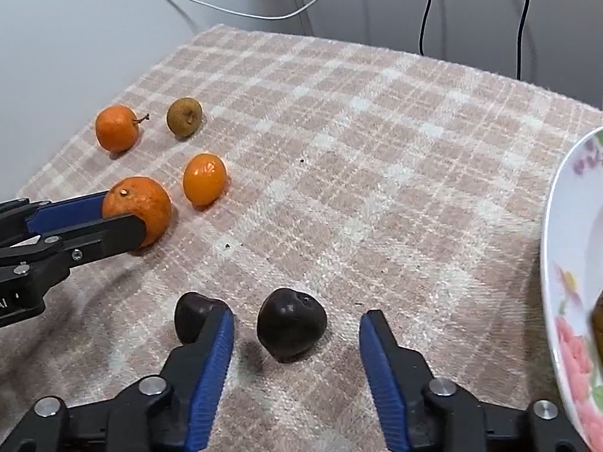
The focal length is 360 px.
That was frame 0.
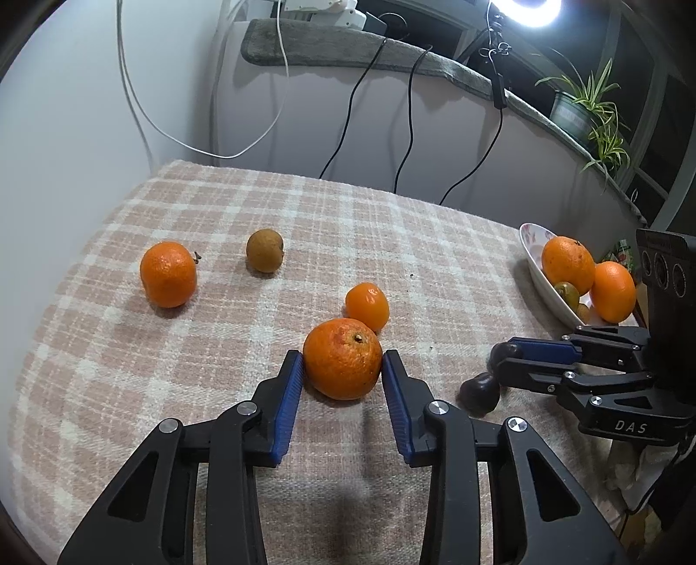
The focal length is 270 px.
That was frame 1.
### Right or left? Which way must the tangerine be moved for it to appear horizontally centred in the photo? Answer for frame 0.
Right

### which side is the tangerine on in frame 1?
Right

